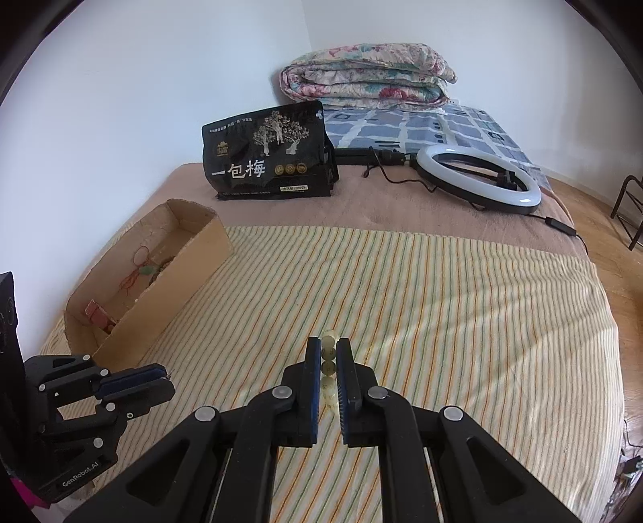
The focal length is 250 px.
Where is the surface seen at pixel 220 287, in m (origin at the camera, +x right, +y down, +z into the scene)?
(-0.122, 0.009, 0.277)

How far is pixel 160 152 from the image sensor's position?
1.737 feet

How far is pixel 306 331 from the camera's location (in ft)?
0.738

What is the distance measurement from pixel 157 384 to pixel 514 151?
3.037 feet

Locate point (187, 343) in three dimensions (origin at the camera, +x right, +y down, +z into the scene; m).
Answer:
(-0.145, 0.069, 0.230)

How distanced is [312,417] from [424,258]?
232 millimetres

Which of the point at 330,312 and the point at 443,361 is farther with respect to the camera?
the point at 330,312

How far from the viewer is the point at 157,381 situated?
0.412 feet

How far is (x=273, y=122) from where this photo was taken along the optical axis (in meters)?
0.320

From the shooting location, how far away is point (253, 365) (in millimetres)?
210

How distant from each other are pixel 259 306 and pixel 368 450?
0.173 metres

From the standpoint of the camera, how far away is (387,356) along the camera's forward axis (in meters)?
0.197

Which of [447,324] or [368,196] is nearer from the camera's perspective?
[447,324]

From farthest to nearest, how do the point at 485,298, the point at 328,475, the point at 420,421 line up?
1. the point at 485,298
2. the point at 328,475
3. the point at 420,421

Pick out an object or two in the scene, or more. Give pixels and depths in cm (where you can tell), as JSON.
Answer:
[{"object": "pale yellow bead bracelet", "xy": [328, 362]}, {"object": "folded quilt", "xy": [366, 73], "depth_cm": 74.1}]

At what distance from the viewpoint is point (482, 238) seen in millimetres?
273

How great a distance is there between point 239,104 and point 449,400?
3.449 feet

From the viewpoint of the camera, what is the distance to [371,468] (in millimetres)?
141
